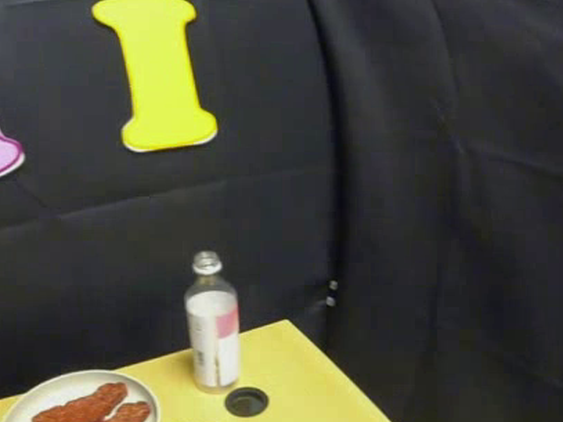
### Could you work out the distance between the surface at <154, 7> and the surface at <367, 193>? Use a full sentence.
The surface at <154, 7> and the surface at <367, 193> sit about 526 mm from each other.

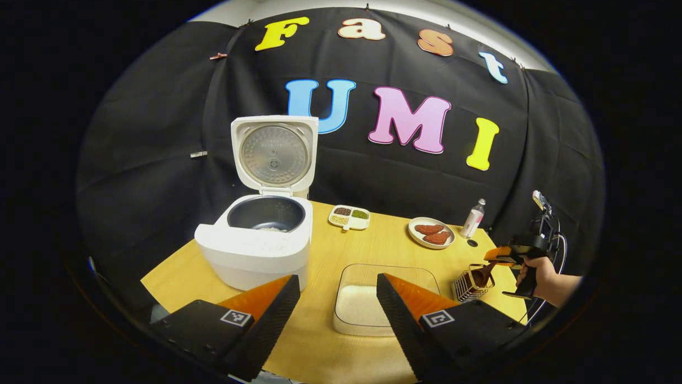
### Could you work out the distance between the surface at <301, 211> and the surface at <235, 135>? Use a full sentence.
The surface at <301, 211> and the surface at <235, 135> sit about 300 mm from each other.

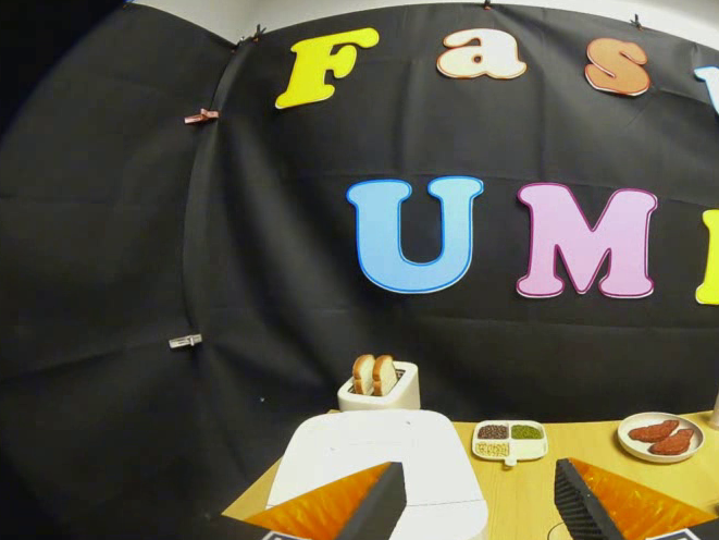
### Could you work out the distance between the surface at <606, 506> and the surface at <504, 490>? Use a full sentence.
The surface at <606, 506> and the surface at <504, 490> sit about 533 mm from each other.

